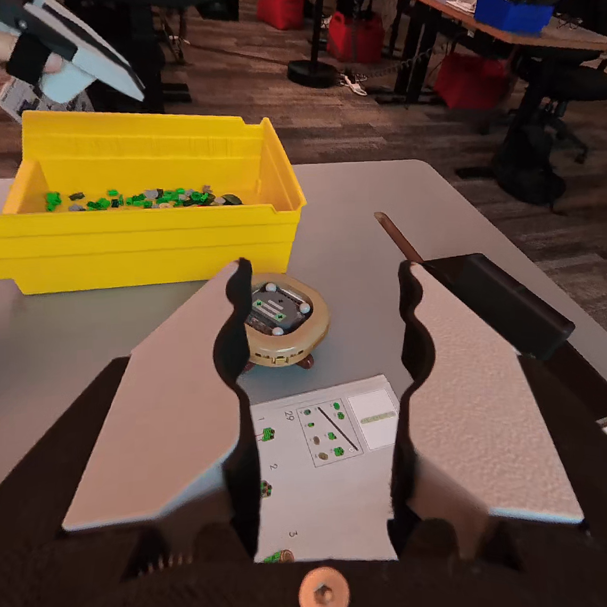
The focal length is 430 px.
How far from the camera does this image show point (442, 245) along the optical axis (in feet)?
1.91

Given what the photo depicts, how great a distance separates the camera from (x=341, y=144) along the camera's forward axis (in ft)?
8.00

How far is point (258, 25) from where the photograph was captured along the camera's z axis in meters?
4.15

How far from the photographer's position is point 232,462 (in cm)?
7.2

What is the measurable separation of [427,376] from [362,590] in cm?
4.4

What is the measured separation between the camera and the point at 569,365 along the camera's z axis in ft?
1.45

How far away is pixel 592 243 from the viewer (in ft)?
6.45

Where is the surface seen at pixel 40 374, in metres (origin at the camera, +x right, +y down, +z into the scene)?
(-0.220, 0.059, 0.382)

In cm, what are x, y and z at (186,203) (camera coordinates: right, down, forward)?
(-15.0, -13.3, 57.8)

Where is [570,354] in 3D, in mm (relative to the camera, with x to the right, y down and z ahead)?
(297, 55, 453)

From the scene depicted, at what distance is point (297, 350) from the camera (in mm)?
363

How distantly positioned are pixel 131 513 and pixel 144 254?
39.7 cm

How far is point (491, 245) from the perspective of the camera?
59.3 centimetres

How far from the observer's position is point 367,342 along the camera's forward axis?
1.446 feet
